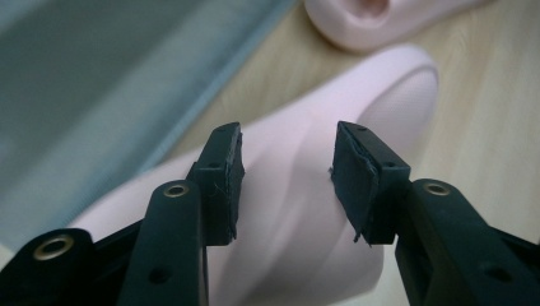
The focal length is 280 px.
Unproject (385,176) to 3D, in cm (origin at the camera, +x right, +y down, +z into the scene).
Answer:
(3.2, 0.7, 7.8)

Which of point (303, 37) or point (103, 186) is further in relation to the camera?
point (303, 37)

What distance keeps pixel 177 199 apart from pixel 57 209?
18.2 cm

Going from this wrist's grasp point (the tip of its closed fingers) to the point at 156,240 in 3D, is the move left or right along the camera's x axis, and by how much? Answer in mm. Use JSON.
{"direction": "left", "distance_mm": 29}

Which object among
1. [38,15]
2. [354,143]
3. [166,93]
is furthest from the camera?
[38,15]

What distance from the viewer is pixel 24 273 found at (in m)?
0.052

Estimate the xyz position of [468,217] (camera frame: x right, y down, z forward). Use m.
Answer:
(0.046, 0.015, 0.064)

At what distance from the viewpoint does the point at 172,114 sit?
0.767ft

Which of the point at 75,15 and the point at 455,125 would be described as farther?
the point at 75,15

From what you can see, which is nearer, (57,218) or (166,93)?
(57,218)

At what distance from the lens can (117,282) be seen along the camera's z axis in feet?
0.207

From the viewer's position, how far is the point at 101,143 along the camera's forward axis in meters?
0.220

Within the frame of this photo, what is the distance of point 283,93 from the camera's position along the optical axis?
250 millimetres

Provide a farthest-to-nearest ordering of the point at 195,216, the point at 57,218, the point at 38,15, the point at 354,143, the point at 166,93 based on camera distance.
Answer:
the point at 38,15, the point at 166,93, the point at 57,218, the point at 354,143, the point at 195,216

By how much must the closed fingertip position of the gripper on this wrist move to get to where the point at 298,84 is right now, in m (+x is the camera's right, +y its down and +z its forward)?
(0.022, -0.058, 0.148)

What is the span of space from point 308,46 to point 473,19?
0.636ft

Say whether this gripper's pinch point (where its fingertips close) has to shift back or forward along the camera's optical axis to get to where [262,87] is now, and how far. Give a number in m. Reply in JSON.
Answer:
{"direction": "forward", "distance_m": 0.144}

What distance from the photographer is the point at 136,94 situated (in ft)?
0.786

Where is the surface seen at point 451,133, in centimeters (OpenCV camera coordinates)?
(16.1, -1.8, 24.4)

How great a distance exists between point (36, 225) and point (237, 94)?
0.178m

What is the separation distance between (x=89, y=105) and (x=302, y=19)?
21.9cm

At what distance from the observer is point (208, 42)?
0.267m

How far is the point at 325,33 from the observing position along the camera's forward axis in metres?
0.261

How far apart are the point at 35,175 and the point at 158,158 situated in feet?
0.299

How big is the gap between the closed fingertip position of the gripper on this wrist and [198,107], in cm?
14.7

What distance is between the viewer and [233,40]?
27.0cm

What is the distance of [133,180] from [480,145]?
29.1 cm
